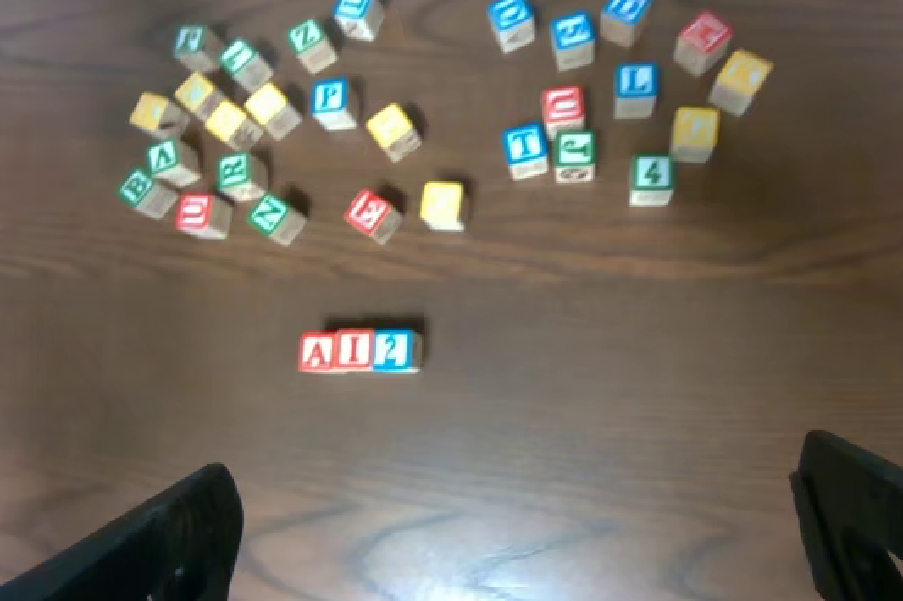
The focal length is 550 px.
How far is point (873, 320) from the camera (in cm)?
39.9
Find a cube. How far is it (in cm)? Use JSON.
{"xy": [744, 75], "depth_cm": 41.9}
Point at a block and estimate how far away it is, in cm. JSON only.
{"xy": [390, 126], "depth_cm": 45.6}
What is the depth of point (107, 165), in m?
0.529
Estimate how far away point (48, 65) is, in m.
0.566
